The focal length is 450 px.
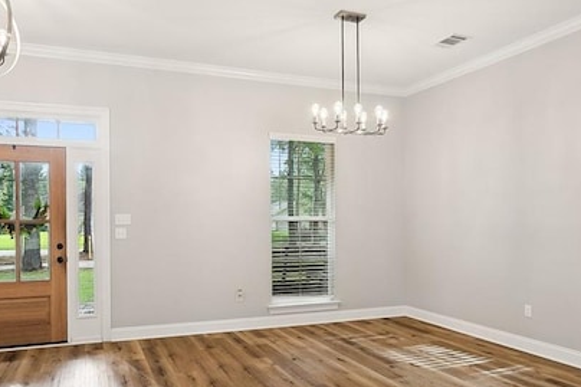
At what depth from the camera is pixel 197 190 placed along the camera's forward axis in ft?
17.0

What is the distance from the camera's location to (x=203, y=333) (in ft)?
16.7

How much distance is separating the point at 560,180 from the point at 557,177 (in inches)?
1.6

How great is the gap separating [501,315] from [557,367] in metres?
0.83

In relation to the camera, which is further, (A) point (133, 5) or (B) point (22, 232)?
(B) point (22, 232)

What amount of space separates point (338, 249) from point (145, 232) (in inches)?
97.7

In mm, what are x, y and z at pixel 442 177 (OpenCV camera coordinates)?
(1851, -186, 5853)

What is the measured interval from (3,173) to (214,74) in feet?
8.34

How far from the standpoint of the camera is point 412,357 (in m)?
4.41

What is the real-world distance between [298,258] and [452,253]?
1.85 m

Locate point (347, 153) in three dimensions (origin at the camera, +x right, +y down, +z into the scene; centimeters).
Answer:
(73, -52, 612)

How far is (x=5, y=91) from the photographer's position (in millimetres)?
4382

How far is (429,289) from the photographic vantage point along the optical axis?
19.6 ft

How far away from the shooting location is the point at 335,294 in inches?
234

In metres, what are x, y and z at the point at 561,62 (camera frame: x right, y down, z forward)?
(2.48, -1.20, 4.53)

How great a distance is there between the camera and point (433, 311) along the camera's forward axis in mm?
5900

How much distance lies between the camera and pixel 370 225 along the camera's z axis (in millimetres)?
6206

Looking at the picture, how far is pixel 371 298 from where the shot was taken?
614cm

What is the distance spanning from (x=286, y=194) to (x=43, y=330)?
318 cm

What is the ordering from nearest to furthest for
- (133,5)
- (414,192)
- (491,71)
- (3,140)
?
1. (133,5)
2. (3,140)
3. (491,71)
4. (414,192)

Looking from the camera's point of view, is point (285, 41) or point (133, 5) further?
point (285, 41)

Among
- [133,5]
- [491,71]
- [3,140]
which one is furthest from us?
[491,71]
